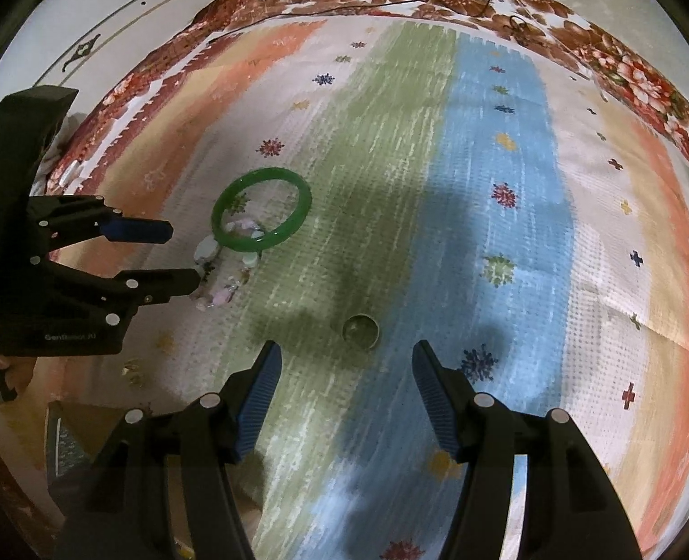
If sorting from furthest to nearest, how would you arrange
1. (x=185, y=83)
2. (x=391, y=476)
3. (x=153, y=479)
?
1. (x=185, y=83)
2. (x=391, y=476)
3. (x=153, y=479)

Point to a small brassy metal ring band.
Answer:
(361,332)

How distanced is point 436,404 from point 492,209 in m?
0.141

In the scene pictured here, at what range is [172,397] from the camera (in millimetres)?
148

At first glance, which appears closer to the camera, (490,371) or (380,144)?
(490,371)

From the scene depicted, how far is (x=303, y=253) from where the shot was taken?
172 millimetres

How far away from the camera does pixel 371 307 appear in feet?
0.511

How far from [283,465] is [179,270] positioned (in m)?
0.128

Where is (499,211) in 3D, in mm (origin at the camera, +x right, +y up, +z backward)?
(107, 47, -165)

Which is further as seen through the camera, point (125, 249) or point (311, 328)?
point (125, 249)

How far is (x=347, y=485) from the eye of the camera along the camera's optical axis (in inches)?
4.76

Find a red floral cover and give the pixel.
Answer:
(618,64)

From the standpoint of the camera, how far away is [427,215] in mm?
172

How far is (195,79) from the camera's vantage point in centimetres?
30.3

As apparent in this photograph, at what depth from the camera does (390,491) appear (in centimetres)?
11.7

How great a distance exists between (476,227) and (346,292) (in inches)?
3.71

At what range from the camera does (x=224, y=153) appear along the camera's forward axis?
217mm

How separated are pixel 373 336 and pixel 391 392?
32mm

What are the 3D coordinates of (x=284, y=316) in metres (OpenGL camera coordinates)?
(-0.035, -0.022, -0.160)
